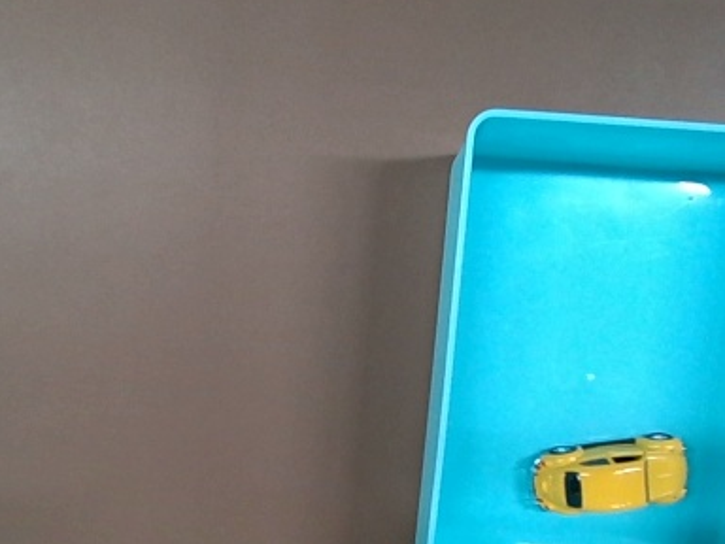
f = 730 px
To fit around the car, the fingers should spread 46 mm.
End to end, the car spans about 105 mm.
The segment joining the bin at [440, 388] and the car at [608, 475] has a length of 145 mm.
From where the picture was taken, the bin is about 443 mm away.
